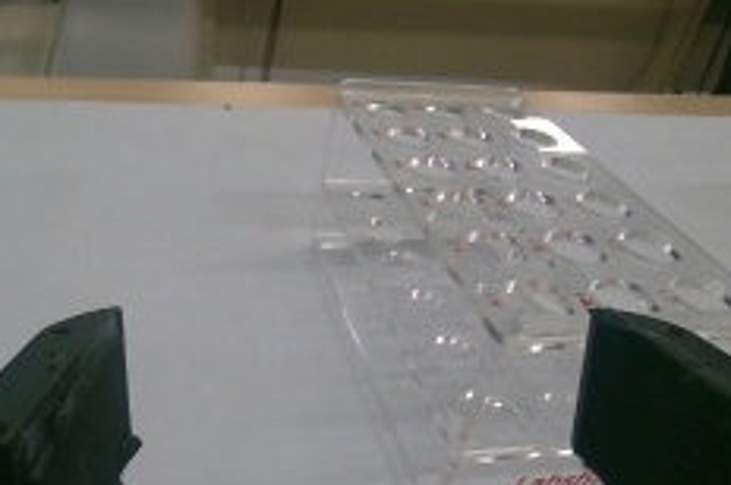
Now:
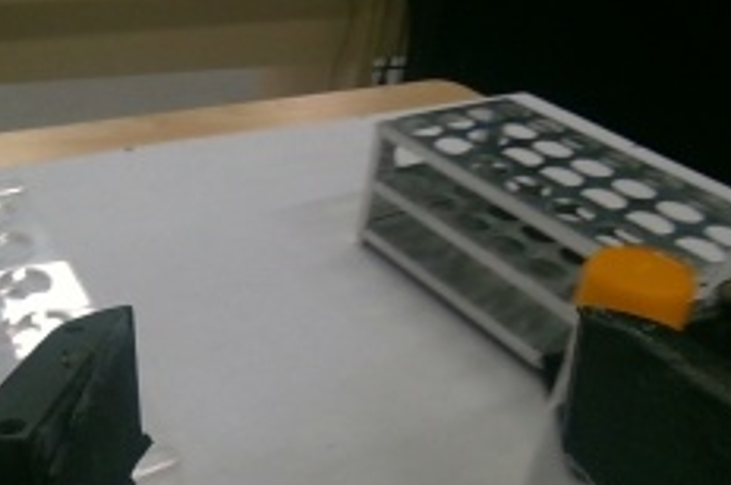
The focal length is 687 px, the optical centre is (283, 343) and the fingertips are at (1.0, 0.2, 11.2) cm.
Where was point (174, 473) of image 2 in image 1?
out of view
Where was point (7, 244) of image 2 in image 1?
[527, 139]
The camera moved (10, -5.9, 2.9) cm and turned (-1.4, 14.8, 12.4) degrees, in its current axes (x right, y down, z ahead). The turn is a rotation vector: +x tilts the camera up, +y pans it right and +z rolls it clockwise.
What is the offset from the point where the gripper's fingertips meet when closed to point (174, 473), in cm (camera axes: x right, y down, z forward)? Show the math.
Match in image 1: out of view, so can't triangulate
Depth ≈ 16.4 cm
Right of the camera = (x − centre x) × depth ÷ focal length = (174 − 283) × 16.4 ÷ 687 = -2.6 cm
Down from the camera = (y − centre y) × depth ÷ focal length = (473 − 343) × 16.4 ÷ 687 = 3.1 cm
From the fingertips = (right, down, depth) − fingertips = (-2.6, 3.1, 16.4) − (1.0, 0.2, 11.2) = (-3.6, 2.9, 5.2) cm
Between the fingers? no
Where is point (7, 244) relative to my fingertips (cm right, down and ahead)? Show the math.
Match in image 1: (527, 139)
Lens distortion: small
With the camera's turn undone = (527, 139) rotated by (1.4, -14.8, -12.4) degrees = (294, 103)
Shift in x = 294 − 7 = 287 px
Pixels from centre = 294 − 283 = 11 px
Depth = (focal length × move right − pixels from centre × move ahead) ÷ shift = (687 × 10 − 11 × 2.9) ÷ 287 = (6870 − 31.9) ÷ 287 = 6838.1 ÷ 287 = 23.8 cm
Right of the camera = (x − centre x) × depth ÷ focal length = (7 − 283) × 23.8 ÷ 687 = -9.6 cm
Down from the camera = (y − centre y) × depth ÷ focal length = (244 − 343) × 23.8 ÷ 687 = -3.4 cm
From the fingertips = (right, down, depth) − fingertips = (-9.6, -3.4, 23.8) − (1.0, 0.2, 11.2) = (-10.6, -3.6, 12.6) cm
Between the fingers? no
